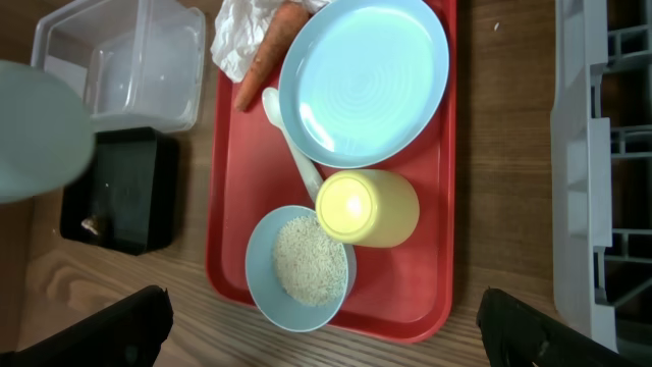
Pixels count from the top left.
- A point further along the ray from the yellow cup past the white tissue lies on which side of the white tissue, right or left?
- Left.
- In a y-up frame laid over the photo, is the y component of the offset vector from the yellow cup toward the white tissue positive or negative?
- Positive.
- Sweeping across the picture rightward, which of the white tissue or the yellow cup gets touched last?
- The yellow cup.
